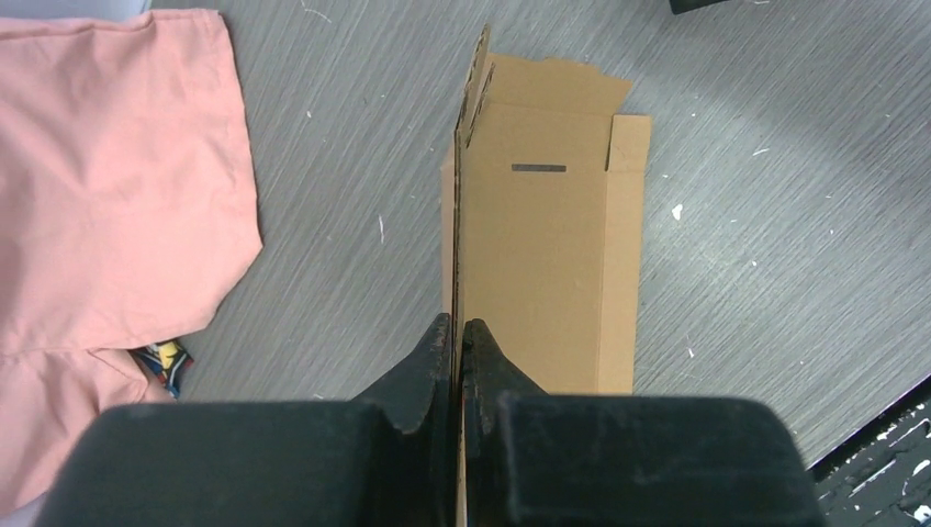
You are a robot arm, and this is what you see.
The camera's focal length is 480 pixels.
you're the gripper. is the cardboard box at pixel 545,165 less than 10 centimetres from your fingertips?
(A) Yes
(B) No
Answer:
(B)
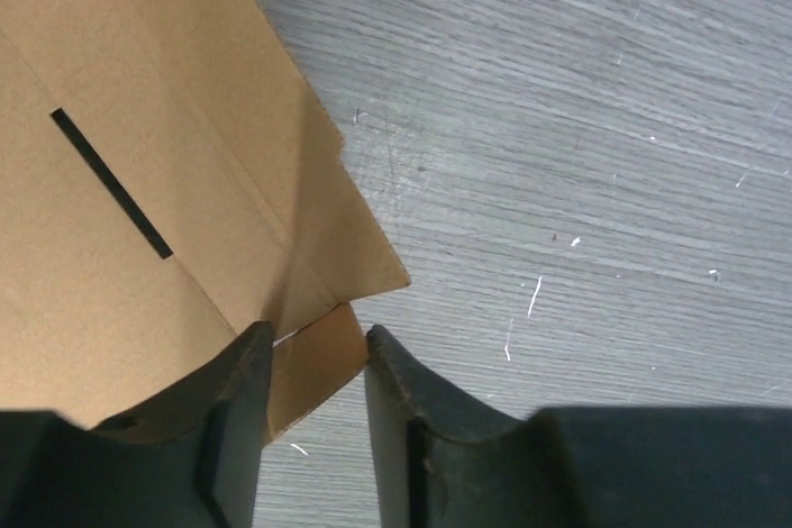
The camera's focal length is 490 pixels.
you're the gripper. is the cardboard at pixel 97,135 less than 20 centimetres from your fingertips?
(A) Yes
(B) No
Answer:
(A)
